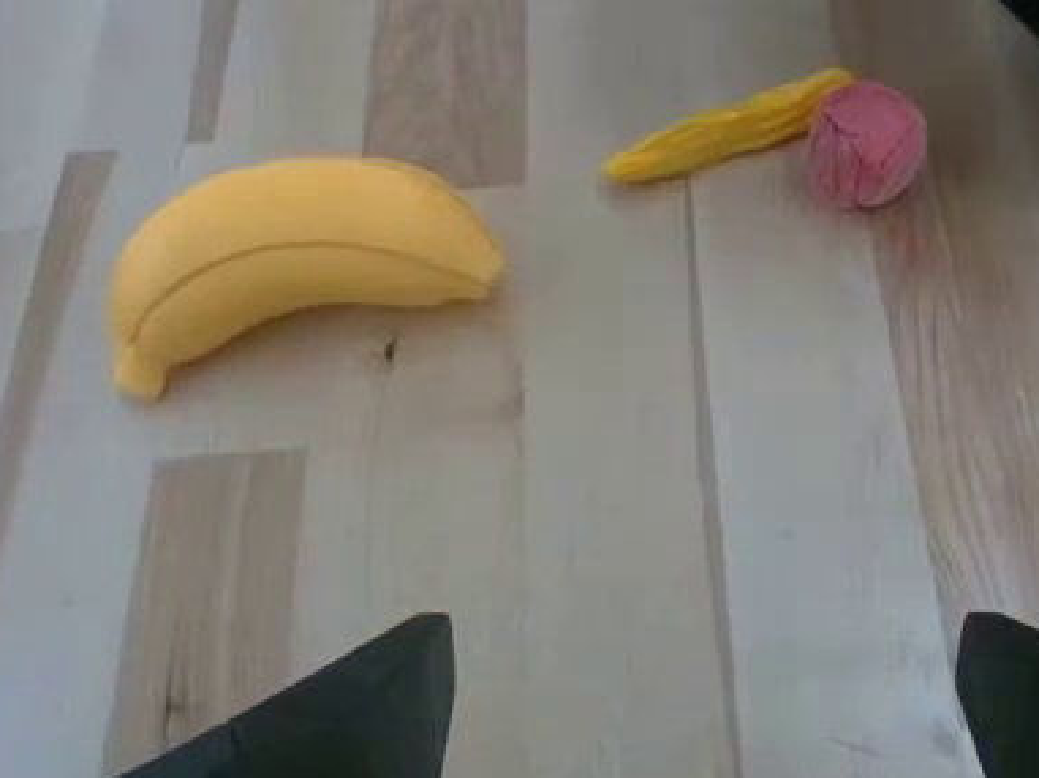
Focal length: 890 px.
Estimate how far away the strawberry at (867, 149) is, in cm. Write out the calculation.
Physical size ≈ 2.9 cm
Edges: (867, 80), (867, 208)
Apparent size = 208 − 80 = 128 px
Distance from the camera = focal length × physical size / apparent size = 890 × 2.9 / 128 = 20.2 cm
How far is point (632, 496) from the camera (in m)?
0.199
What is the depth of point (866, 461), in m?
0.198
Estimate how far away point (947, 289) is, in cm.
21.3
